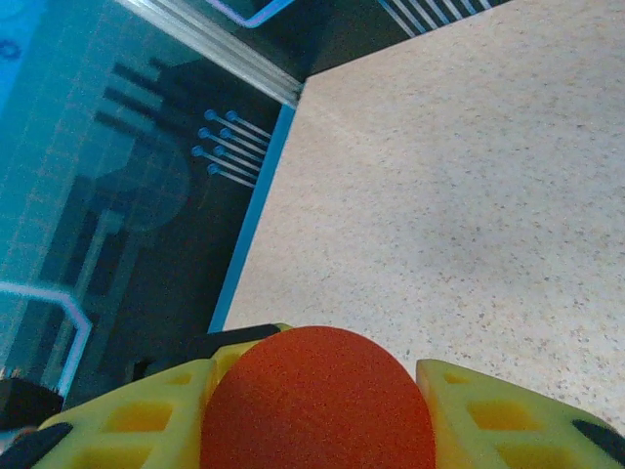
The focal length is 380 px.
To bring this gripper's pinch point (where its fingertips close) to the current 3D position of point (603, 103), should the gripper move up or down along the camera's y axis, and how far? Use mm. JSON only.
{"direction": "up", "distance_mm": 149}

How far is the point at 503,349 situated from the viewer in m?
0.322

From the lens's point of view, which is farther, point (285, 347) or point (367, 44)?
point (367, 44)

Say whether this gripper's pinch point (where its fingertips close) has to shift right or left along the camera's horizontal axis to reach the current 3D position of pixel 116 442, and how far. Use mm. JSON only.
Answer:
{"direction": "left", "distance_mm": 32}

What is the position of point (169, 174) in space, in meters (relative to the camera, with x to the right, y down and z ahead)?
(-0.260, -0.115, 0.686)

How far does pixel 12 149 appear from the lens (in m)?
0.551

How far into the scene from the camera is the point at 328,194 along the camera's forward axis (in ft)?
1.892

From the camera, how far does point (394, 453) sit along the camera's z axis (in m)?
0.075

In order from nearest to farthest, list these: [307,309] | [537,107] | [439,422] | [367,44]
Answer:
[439,422]
[537,107]
[307,309]
[367,44]

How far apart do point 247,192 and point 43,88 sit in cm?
36.9

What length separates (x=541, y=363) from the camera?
29.7cm

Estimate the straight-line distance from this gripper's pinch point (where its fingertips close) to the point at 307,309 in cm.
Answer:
44.6

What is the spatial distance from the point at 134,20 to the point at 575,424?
2.513ft

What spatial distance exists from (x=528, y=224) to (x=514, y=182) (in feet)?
0.152

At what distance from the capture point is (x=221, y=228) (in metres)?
0.756

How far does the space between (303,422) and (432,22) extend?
0.550m

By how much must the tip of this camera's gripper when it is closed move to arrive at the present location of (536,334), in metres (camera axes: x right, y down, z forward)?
(0.178, 0.043, 0.213)

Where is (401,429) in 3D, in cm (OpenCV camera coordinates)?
(1.8, 3.9, 7.7)

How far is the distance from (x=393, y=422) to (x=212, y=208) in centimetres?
70.3

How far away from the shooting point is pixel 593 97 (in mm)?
327

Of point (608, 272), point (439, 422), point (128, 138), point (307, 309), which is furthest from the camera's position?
point (128, 138)

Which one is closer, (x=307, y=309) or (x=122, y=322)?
(x=307, y=309)

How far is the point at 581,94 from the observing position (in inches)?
13.18

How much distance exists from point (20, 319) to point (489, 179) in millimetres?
679

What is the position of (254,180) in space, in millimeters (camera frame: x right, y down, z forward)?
(-123, -120, 788)

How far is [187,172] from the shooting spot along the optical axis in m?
0.703

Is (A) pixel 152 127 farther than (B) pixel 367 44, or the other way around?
(A) pixel 152 127
